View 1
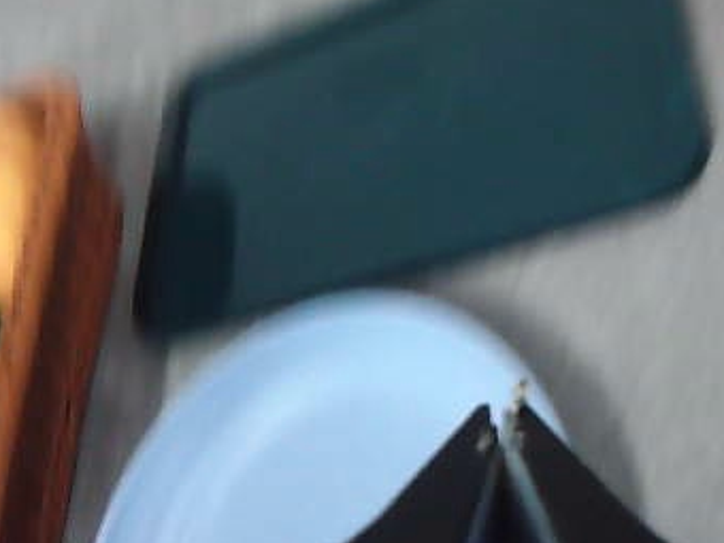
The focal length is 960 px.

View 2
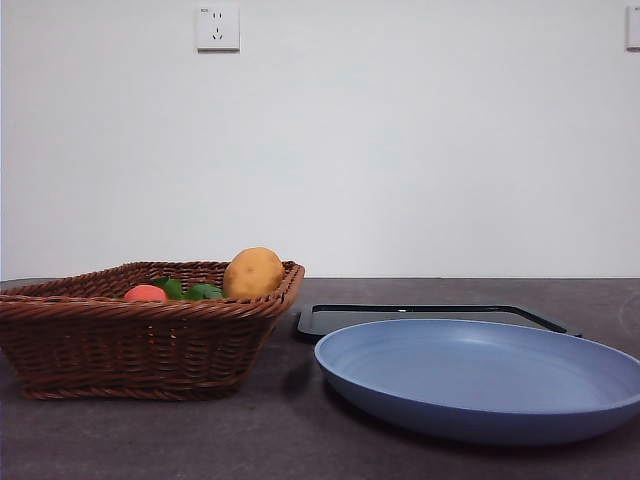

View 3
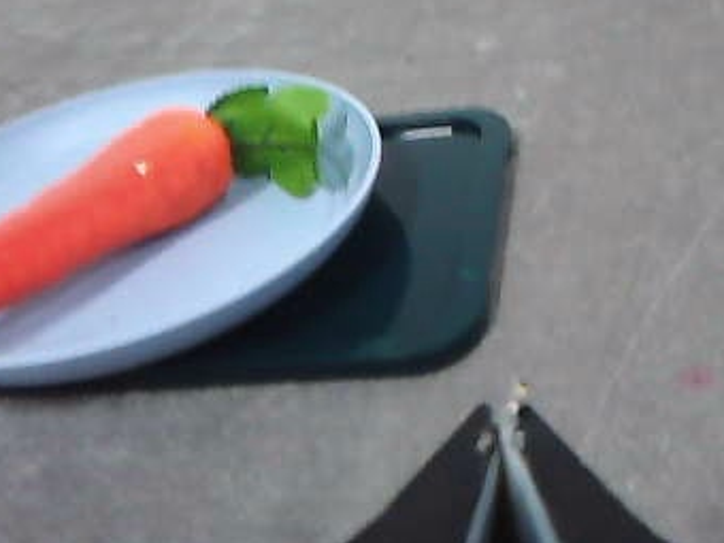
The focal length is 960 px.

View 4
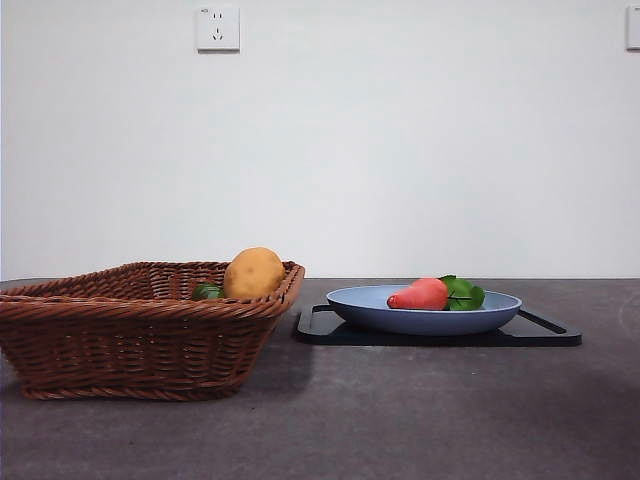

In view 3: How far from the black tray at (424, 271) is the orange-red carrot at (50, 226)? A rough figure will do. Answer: Approx. 13 centimeters.
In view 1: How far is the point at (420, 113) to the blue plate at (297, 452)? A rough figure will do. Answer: Approx. 15 centimeters.
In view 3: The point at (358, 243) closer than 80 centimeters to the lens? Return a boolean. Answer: True
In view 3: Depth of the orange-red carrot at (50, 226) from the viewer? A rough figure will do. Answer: Approx. 35 centimeters.
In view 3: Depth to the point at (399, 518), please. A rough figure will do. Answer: Approx. 10 centimeters.
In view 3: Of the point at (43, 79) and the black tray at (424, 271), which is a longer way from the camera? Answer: The point at (43, 79).
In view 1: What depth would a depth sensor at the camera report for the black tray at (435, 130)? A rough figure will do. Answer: Approx. 39 centimeters.
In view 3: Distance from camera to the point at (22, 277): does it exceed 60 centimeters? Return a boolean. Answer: False
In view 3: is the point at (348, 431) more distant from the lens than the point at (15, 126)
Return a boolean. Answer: False
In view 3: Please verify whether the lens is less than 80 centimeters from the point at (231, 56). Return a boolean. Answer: True
